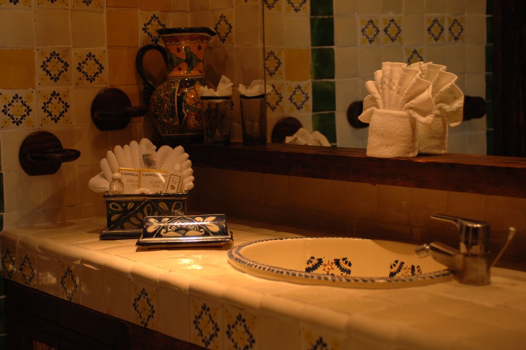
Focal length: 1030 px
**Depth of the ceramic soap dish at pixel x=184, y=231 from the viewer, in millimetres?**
2126 mm

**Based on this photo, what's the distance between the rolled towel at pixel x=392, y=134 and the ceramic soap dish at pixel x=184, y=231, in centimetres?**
46.9 cm

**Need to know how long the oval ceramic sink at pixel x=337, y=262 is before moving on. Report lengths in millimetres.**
446 mm

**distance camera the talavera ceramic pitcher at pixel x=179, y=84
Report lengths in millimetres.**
2513 mm

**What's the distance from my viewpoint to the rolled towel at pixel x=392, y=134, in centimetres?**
201.3 cm

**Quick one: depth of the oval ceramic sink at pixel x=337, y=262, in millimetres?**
2099 mm

